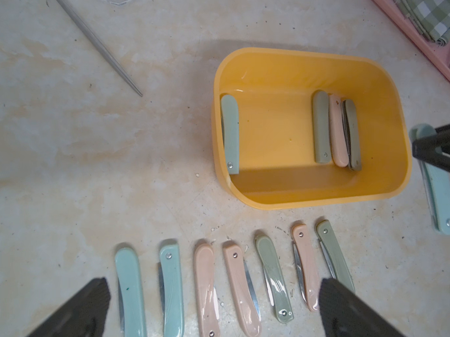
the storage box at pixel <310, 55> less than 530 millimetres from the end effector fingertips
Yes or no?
yes
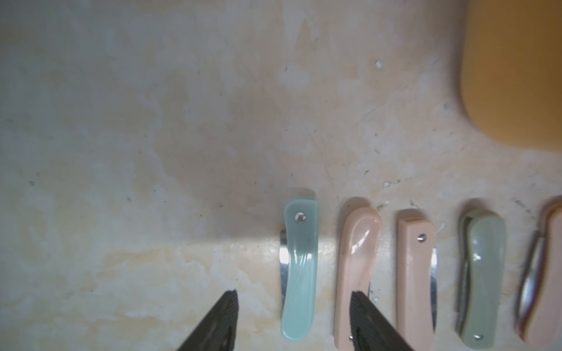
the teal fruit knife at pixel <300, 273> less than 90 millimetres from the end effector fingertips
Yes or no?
yes
